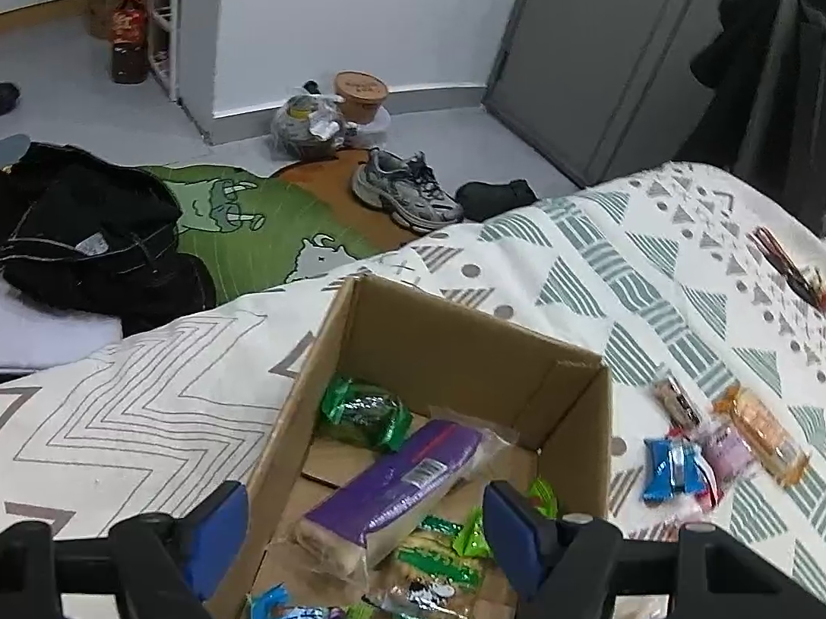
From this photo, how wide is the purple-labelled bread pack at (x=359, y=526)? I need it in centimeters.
3.7
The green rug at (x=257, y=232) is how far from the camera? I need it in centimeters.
110.3
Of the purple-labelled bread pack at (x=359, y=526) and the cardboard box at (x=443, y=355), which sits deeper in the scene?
cardboard box
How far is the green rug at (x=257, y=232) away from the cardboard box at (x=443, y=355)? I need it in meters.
0.861
